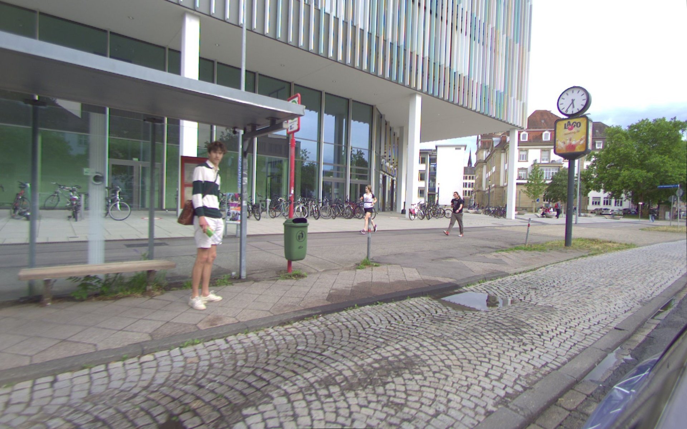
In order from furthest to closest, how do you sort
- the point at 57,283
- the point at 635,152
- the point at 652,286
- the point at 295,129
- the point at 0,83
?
the point at 635,152
the point at 652,286
the point at 295,129
the point at 57,283
the point at 0,83

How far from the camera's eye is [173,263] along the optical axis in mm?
4498

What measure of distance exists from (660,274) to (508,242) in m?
4.73

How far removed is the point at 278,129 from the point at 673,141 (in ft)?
245

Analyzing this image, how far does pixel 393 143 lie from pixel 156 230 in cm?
3325

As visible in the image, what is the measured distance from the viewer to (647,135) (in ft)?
183

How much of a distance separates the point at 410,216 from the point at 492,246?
40.7 feet

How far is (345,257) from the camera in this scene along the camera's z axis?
309 inches

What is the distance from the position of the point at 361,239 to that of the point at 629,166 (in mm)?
64900

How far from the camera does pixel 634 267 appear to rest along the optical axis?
29.1 feet

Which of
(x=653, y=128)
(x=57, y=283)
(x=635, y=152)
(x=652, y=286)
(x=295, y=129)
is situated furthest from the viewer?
(x=635, y=152)

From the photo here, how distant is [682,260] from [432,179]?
63583mm

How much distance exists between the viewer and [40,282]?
178 inches

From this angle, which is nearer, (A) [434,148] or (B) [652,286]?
(B) [652,286]

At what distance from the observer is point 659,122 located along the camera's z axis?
55944mm

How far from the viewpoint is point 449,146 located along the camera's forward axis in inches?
2825

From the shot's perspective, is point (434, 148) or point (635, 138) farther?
point (434, 148)

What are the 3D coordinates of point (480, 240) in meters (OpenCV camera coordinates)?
(5.11, 1.04, 12.84)

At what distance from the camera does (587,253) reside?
10.7 m

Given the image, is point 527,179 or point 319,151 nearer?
point 319,151

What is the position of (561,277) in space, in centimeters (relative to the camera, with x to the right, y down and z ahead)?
(467, 136, 744)

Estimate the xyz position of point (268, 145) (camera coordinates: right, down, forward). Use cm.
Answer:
(-420, -375, 2131)

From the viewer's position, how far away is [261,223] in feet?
46.5
